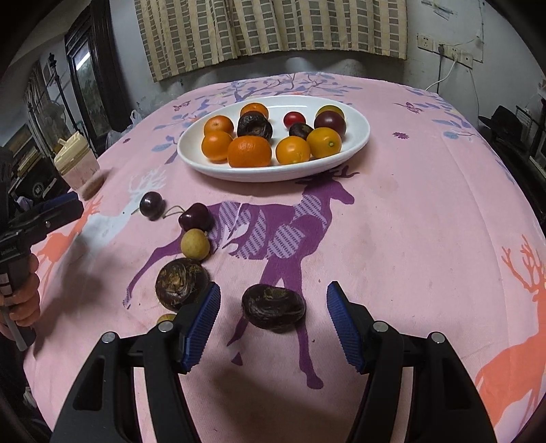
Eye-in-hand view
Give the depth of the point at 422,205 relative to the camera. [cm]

The camera is 16.3 cm from the point at 422,205.

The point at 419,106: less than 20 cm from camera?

no

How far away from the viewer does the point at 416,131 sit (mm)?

It's about 252 mm away.

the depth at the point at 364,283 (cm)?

Looks like 13.1 cm.

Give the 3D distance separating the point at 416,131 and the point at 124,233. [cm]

Looks like 43.7 cm.

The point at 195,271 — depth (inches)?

The point at 195,271 sits about 5.5 in away.

